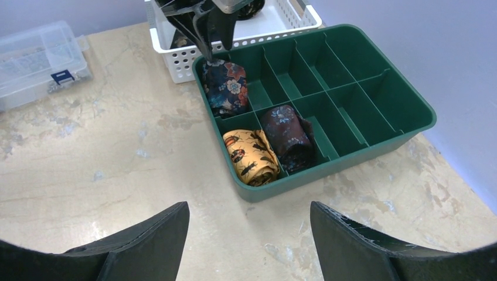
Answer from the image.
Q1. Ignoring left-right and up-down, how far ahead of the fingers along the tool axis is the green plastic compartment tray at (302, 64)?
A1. Roughly 33.6 cm ahead of the tips.

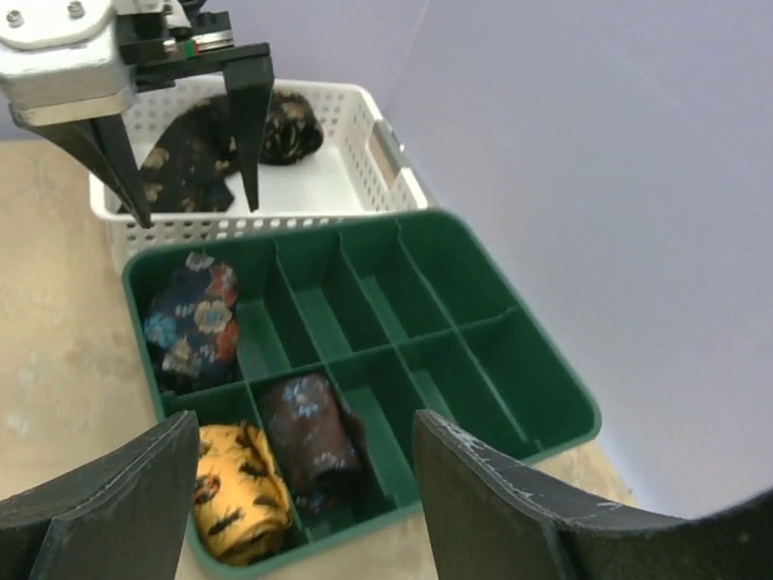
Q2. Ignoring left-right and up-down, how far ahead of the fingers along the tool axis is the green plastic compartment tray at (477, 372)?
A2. Roughly 18.5 cm ahead of the tips.

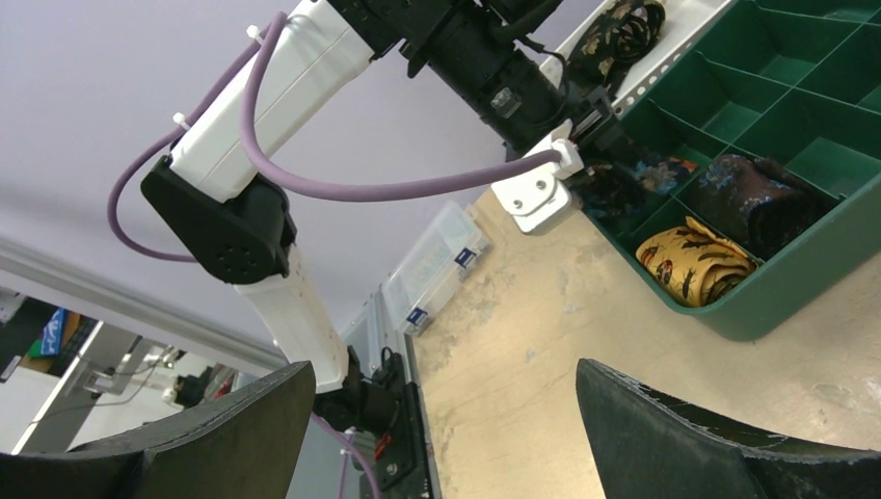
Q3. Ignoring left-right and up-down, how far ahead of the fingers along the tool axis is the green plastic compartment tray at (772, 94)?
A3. Roughly 30.2 cm ahead of the tips.

